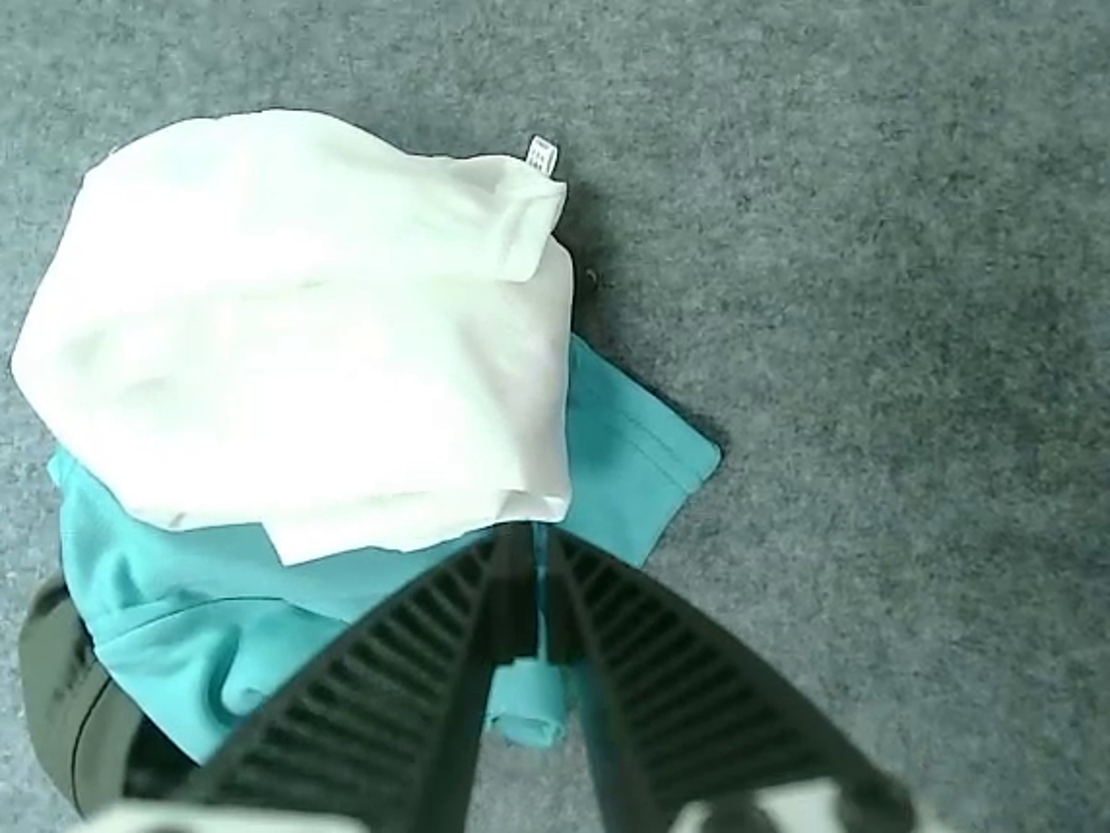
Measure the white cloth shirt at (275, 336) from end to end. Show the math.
Physical size: about 14.6 cm
Edge pixels: (20, 334), (567, 339)
Size in the image = sqrt((567 - 20)^2 + (339 - 334)^2) = 547 px
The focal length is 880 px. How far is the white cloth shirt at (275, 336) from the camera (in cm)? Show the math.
Distance = focal length * physical size / size in the image = 880 * 14.6 / 547 = 23.5 cm
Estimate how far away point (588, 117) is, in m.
0.287
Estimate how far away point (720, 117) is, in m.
0.283
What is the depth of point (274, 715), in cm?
9.3
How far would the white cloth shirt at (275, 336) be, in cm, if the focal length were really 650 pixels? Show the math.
Distance = focal length * physical size / size in the image = 650 * 14.6 / 547 = 17.3 cm
